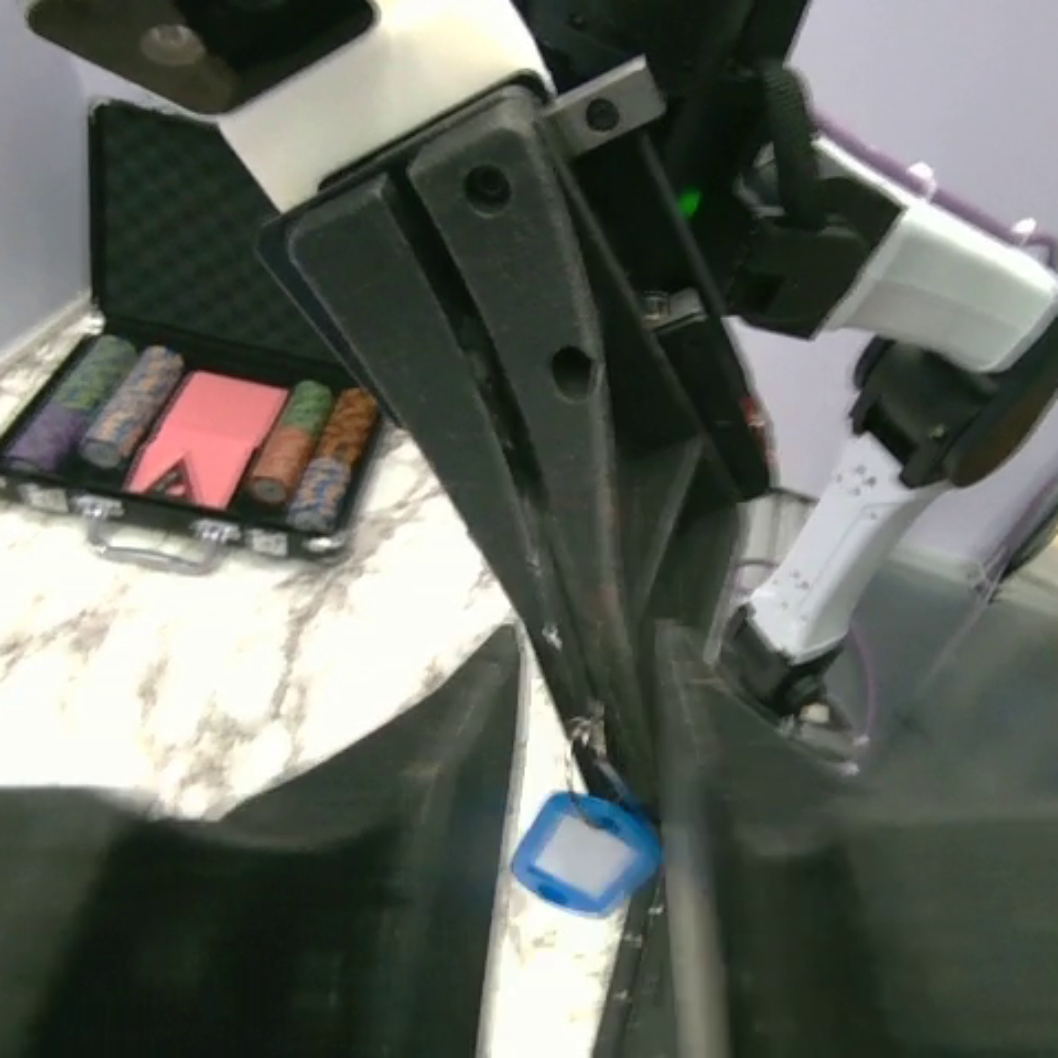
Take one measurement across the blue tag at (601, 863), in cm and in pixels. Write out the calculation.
Real span ≈ 2.2 cm
Edge pixels: (529, 827), (643, 884)
Apparent span = √((643 − 529)² + (884 − 827)²) = 127 px
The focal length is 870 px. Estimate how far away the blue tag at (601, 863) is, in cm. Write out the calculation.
Depth = focal length × real span / apparent span = 870 × 2.2 / 127 = 15.1 cm
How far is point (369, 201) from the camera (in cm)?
14.4
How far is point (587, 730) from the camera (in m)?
0.15
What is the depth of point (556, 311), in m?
0.15
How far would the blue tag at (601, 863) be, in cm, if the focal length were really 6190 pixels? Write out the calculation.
Depth = focal length × real span / apparent span = 6190 × 2.2 / 127 = 107.2 cm
